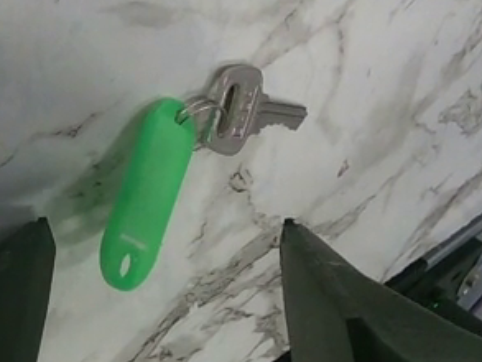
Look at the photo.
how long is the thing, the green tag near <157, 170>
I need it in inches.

Best guess, 1.9 in.

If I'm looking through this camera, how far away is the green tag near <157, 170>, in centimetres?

15.8 cm.

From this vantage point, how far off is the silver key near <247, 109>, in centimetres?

It's 18.2 cm away.

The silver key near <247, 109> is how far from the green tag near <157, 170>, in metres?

It's about 0.038 m.

